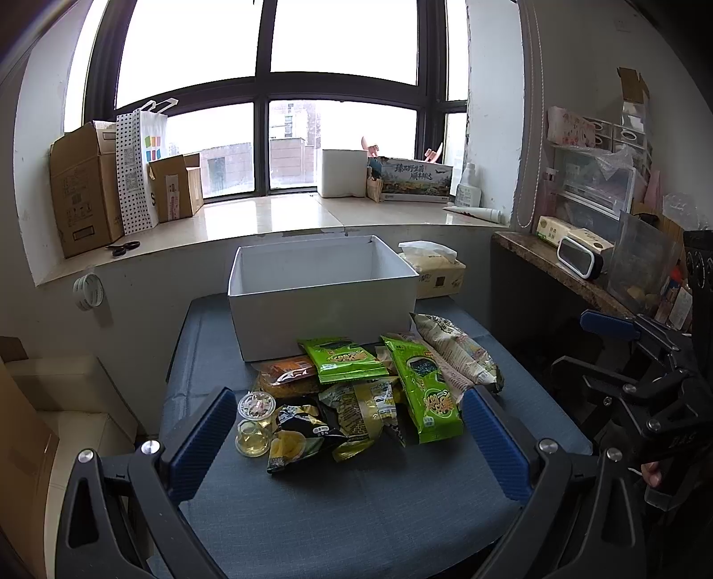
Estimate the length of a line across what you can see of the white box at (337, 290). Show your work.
Real size ≈ 28.1 cm
Edges: (230, 306), (418, 279)
Apparent size = √((418 - 230)² + (306 - 279)²) = 190 px
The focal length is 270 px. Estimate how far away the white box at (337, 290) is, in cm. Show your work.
Distance = focal length × real size / apparent size = 270 × 28.1 / 190 = 39.9 cm
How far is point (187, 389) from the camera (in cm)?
34.5
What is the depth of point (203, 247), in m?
0.521
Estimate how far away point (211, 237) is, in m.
0.536
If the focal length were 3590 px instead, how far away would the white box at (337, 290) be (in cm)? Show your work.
Distance = focal length × real size / apparent size = 3590 × 28.1 / 190 = 530.9 cm
